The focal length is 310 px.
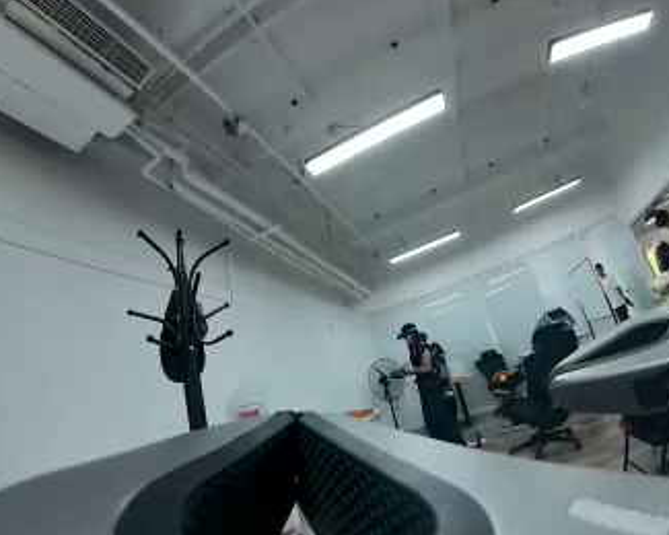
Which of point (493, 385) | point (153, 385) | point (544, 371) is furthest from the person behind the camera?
point (493, 385)

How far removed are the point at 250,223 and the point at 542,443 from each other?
3313 millimetres

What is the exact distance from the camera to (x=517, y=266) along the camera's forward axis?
525.6 centimetres

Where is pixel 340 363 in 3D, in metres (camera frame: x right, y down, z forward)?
(0.110, 1.445, 4.573)

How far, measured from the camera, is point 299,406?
313.5cm

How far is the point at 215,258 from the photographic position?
2772 millimetres

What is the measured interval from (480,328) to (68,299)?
5617 millimetres

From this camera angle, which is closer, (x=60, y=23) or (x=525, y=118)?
(x=60, y=23)

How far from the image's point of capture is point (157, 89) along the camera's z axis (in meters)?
1.742

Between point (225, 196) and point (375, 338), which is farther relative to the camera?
point (375, 338)

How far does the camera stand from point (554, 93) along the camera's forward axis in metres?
3.395

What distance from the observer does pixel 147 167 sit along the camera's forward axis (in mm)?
1758

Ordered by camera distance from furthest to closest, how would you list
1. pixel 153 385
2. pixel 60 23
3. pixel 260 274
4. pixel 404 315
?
1. pixel 404 315
2. pixel 260 274
3. pixel 153 385
4. pixel 60 23

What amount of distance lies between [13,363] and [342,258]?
15.329 feet

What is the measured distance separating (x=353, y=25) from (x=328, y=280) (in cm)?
325.6

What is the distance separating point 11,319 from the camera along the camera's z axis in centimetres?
101.5

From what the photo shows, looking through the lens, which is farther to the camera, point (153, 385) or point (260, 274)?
point (260, 274)

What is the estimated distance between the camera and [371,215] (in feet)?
16.843

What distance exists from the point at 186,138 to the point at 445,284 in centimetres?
492.0

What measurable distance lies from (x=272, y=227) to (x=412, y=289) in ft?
11.955

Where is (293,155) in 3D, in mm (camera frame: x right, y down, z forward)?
(-426, -1214, 3201)

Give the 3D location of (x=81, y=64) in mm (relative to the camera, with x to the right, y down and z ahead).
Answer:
(-1269, -1069, 1108)

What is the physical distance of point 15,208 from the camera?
3.812 ft
